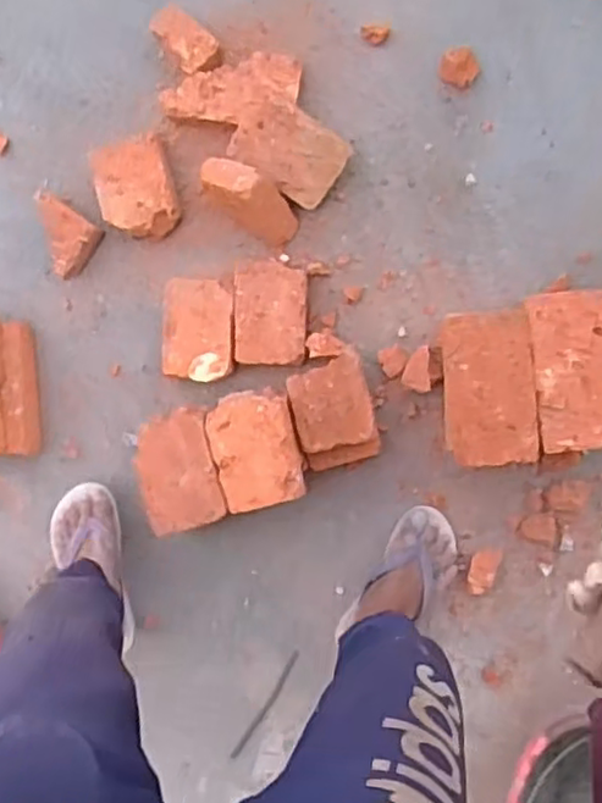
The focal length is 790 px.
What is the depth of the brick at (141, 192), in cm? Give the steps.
Edges: (129, 138), (157, 239)
Real size ≈ 15.5 cm
Size in pixels = √((157 − 129)² + (239 − 138)²) = 105 px
Depth = focal length × real size / size in pixels = 790 × 15.5 / 105 = 116.6 cm
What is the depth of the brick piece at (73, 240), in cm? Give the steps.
Edges: (35, 199), (97, 246)
Real size ≈ 11.8 cm
Size in pixels = √((97 − 35)² + (246 − 199)²) = 78 px
Depth = focal length × real size / size in pixels = 790 × 11.8 / 78 = 119.5 cm
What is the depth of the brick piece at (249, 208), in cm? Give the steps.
Edges: (203, 161), (294, 235)
Real size ≈ 16.8 cm
Size in pixels = √((294 − 203)² + (235 − 161)²) = 117 px
Depth = focal length × real size / size in pixels = 790 × 16.8 / 117 = 113.4 cm
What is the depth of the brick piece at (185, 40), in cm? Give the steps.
Edges: (160, 9), (209, 69)
Real size ≈ 11.2 cm
Size in pixels = √((209 − 160)² + (69 − 9)²) = 77 px
Depth = focal length × real size / size in pixels = 790 × 11.2 / 77 = 114.9 cm
